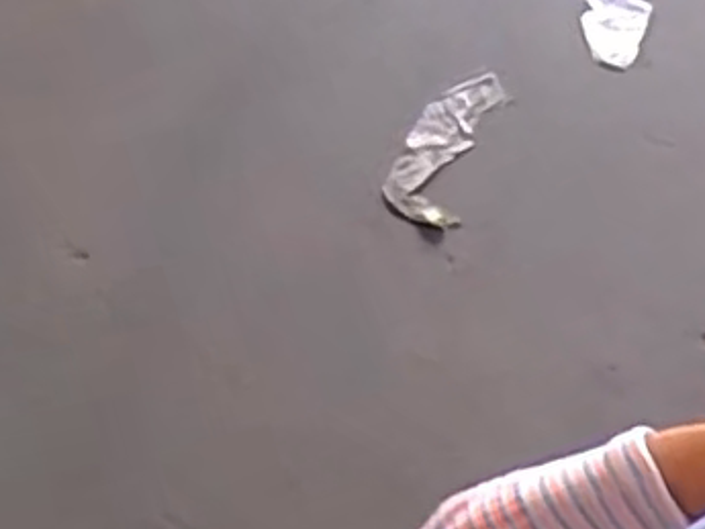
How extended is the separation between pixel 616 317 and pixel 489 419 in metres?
0.267

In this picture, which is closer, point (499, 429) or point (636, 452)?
point (636, 452)

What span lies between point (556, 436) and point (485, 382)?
0.177 metres

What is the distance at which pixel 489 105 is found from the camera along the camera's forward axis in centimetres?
186.7

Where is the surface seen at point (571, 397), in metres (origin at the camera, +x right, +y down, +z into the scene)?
(0.355, 0.220, 1.992)

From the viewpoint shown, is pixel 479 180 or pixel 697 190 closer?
pixel 479 180

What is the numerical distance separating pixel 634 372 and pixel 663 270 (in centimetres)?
18.0

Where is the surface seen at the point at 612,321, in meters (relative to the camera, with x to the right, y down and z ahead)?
(0.418, 0.094, 1.982)

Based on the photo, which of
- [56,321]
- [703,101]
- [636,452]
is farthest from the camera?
[703,101]

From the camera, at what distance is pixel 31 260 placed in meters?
1.603

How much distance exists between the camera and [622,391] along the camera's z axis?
202.5 cm

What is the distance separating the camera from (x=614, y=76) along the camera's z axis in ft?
6.346

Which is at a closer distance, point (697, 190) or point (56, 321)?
point (56, 321)

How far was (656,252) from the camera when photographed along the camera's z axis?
195.8cm

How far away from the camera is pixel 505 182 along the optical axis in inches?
72.32

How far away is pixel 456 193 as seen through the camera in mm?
1800

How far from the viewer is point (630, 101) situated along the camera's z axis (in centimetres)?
192.6

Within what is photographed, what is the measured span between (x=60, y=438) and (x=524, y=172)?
82.3 cm

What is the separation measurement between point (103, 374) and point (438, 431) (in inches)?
22.47

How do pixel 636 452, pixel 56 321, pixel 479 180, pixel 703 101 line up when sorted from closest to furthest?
pixel 636 452 → pixel 56 321 → pixel 479 180 → pixel 703 101

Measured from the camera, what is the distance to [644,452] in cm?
48.0

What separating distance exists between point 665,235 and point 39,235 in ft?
3.310

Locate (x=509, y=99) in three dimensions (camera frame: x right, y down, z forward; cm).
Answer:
(24.3, -26.2, 187.7)
